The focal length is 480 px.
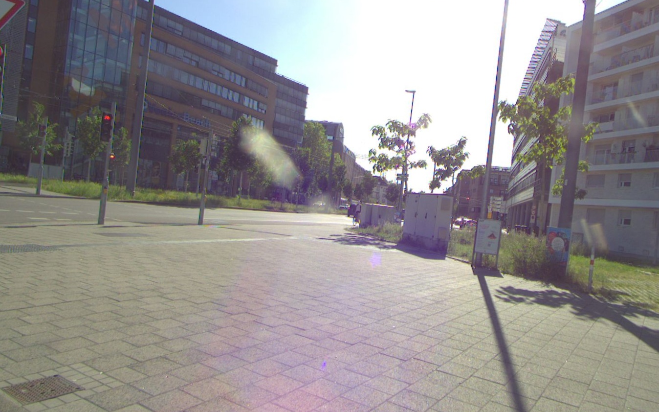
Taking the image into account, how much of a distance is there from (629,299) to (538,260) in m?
2.55

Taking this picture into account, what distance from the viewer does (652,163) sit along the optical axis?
117 ft

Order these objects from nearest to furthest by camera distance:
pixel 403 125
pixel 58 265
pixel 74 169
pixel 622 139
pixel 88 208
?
1. pixel 58 265
2. pixel 88 208
3. pixel 403 125
4. pixel 622 139
5. pixel 74 169

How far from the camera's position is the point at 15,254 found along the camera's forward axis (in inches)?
332

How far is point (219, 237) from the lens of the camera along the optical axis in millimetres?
14298

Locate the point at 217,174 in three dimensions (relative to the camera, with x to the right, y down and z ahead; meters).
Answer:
(-17.38, -4.74, 78.39)

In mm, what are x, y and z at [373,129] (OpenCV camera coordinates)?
(2202, -3636, 23899)

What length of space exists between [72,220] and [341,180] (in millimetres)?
43599

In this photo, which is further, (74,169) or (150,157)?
(150,157)

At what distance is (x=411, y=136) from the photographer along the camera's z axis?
926 inches

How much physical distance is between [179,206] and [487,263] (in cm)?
2179

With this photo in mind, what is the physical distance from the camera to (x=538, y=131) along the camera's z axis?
14.2 meters

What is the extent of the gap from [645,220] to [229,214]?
1279 inches

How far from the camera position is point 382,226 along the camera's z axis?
79.2 feet

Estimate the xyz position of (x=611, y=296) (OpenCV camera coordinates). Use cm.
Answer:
(582, 180, 941)

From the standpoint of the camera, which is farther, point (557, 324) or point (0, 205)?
point (0, 205)

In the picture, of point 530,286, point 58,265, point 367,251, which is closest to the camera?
point 58,265

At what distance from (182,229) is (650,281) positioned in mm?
14950

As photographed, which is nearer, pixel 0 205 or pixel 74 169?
pixel 0 205

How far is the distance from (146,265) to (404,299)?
434 cm

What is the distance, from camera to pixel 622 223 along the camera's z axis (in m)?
39.3

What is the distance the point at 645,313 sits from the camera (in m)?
7.78

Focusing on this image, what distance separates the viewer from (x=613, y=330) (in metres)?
6.30
